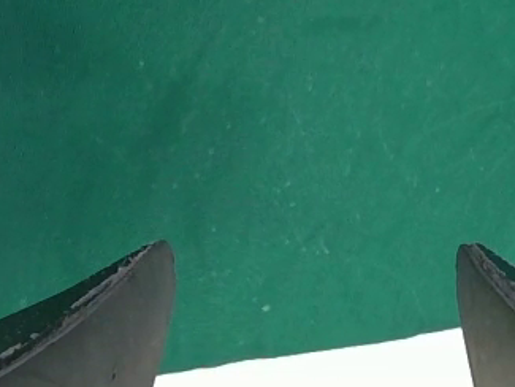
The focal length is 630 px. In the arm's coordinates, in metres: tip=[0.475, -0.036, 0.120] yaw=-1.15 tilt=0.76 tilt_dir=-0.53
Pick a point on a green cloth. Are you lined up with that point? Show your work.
Green cloth: at (320, 43)
Where the gripper would land if lowered straight down: (160, 129)
Offset right in the image ≈ 0.068 m
Offset up in the image ≈ 0.019 m
Image right, in the arm's axes = (cos(yaw), sin(yaw)) = (cos(-1.15), sin(-1.15)) = (0.408, -0.913)
Image up, in the arm's axes = (-sin(yaw), cos(yaw)) = (0.913, 0.408)
Move = offset right × image right + offset up × image up = 0.068 × (0.408, -0.913) + 0.019 × (0.913, 0.408) = (0.045, -0.054) m
New position = tip + move = (0.475, -0.036) + (0.045, -0.054) = (0.520, -0.090) m
Distance to move = √(0.045² + (-0.054)²) = 0.070 m
Lined up (within 0.02 m)? 0.070 ≥ 0.02, so no
